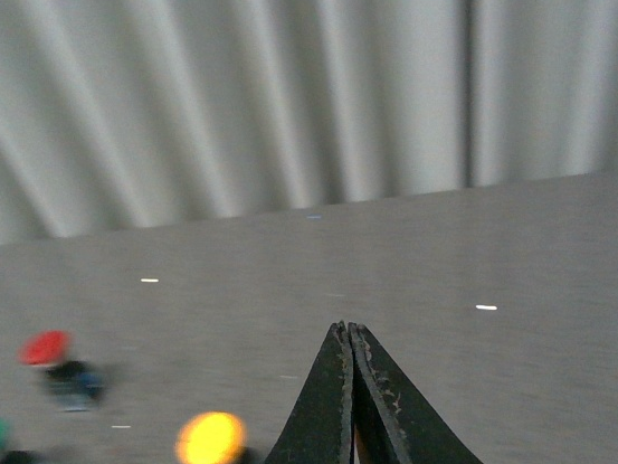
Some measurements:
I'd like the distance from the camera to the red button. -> 396 mm
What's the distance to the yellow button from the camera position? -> 283 mm
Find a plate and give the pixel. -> not in frame
